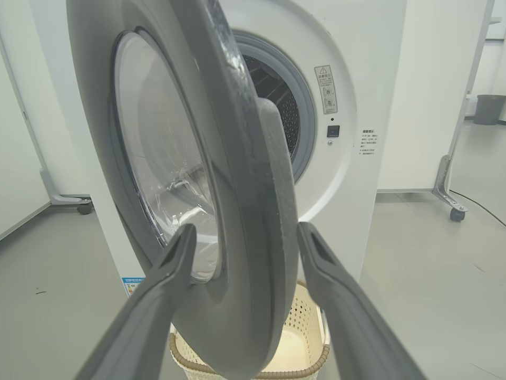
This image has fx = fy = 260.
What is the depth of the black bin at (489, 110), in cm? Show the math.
Real size ≈ 29.3 cm
Edge pixels: (488, 125), (492, 95)
Size in pixels = √((492 − 488)² + (125 − 95)²) = 30 px
Depth = focal length × real size ÷ size in pixels = 260 × 29.3 ÷ 30 = 253.9 cm
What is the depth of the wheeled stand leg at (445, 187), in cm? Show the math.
Real size ≈ 24.0 cm
Edge pixels: (439, 168), (456, 221)
Size in pixels = √((456 − 439)² + (221 − 168)²) = 56 px
Depth = focal length × real size ÷ size in pixels = 260 × 24.0 ÷ 56 = 111.4 cm
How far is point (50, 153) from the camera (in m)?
1.15
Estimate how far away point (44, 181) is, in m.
1.19
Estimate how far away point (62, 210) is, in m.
1.30
